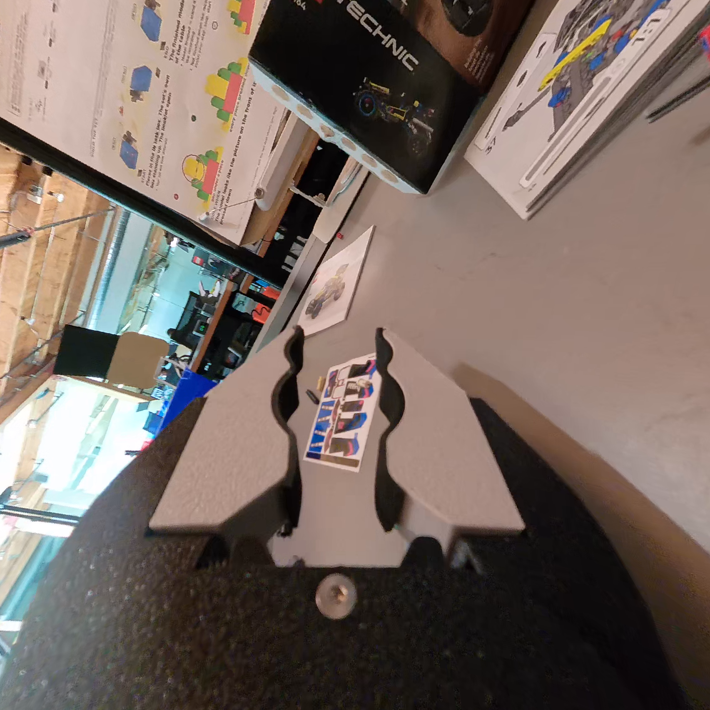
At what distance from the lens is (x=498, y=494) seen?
0.07 metres

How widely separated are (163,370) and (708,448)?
2404 mm

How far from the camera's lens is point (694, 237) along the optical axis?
10.0 cm

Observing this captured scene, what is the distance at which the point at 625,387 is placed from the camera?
0.322 feet

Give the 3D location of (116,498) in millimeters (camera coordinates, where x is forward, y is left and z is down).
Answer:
(65, 49, 29)

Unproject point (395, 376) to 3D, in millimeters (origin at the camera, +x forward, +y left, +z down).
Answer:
(103, -12, 7)

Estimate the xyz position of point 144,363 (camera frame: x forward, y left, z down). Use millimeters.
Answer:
(1806, 1173, 54)

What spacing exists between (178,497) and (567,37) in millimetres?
248

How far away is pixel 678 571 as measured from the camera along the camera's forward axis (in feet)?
0.25

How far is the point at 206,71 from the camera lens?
0.36 m

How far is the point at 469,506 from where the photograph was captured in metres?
0.07

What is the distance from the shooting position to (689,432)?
0.273ft

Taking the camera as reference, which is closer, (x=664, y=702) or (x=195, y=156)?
(x=664, y=702)

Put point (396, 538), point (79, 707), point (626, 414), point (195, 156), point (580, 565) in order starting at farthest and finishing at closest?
point (195, 156), point (396, 538), point (626, 414), point (580, 565), point (79, 707)

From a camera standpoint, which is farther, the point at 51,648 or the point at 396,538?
the point at 396,538

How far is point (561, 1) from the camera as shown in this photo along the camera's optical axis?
0.603ft

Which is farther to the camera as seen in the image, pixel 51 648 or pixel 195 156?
pixel 195 156

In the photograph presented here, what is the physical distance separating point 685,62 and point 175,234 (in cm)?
82.6

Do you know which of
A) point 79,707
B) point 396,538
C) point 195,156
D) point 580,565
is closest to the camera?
point 79,707

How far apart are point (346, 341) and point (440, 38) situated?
0.21 m

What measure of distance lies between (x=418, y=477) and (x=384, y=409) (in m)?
0.04

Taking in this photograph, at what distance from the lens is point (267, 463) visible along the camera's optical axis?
0.07 m

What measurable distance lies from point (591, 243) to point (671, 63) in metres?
0.07
